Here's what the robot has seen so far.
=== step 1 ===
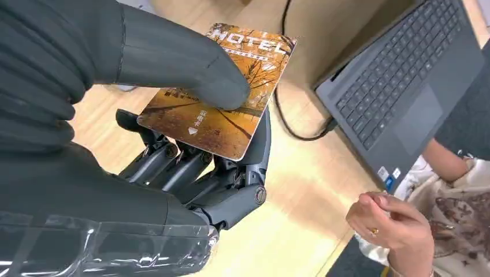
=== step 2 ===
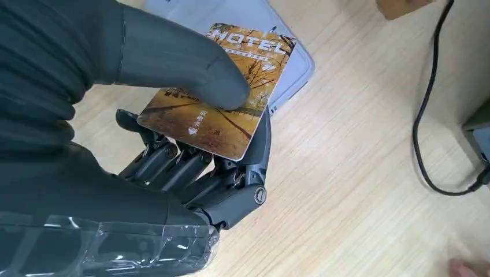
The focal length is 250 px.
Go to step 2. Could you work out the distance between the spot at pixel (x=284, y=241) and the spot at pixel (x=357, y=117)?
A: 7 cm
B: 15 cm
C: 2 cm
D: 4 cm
B: 15 cm
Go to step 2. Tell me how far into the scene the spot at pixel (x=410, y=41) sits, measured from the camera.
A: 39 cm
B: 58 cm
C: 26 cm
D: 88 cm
C: 26 cm
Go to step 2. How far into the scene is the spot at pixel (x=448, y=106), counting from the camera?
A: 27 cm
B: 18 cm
A: 27 cm
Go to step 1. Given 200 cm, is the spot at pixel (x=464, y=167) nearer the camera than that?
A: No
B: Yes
B: Yes
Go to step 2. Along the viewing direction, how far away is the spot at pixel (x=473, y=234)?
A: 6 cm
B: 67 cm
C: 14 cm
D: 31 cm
D: 31 cm
